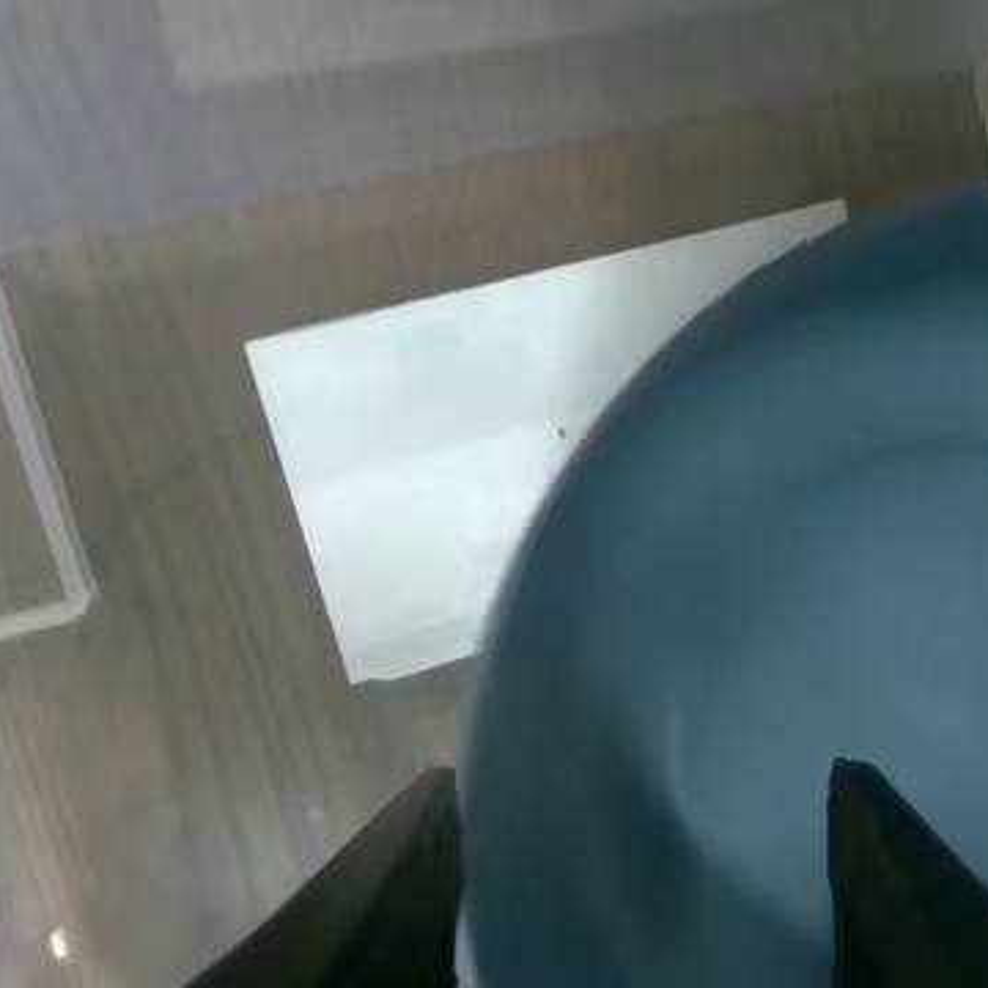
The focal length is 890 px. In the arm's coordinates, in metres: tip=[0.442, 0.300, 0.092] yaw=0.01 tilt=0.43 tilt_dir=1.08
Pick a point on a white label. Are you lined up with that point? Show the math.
White label: at (443, 467)
Where the gripper would land: (527, 631)
Error right in the image ≈ -0.018 m
Error up in the image ≈ 0.034 m
Image right, in the arm's axes = (cos(yaw), sin(yaw)) = (cos(0.01), sin(0.01)) = (1.000, 0.010)
Image up, in the arm's axes = (-sin(yaw), cos(yaw)) = (-0.010, 1.000)
Move = error right × image right + error up × image up = -0.018 × (1.000, 0.010) + 0.034 × (-0.010, 1.000) = (-0.018, 0.034) m
Target = tip + move = (0.442, 0.300) + (-0.018, 0.034) = (0.424, 0.334) m
Distance to move = √((-0.018)² + 0.034²) = 0.038 m
Lined up (within 0.02 m)? 0.038 ≥ 0.02, so no
